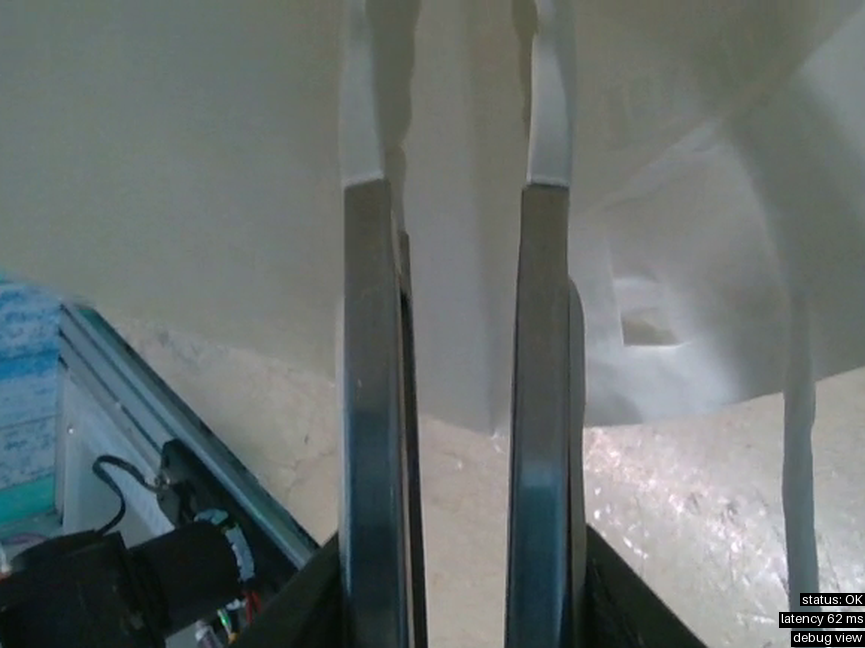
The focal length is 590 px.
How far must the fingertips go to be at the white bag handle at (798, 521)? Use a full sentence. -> The straight-line distance between the gripper tips and the white bag handle at (798, 521) is 14.6 centimetres.
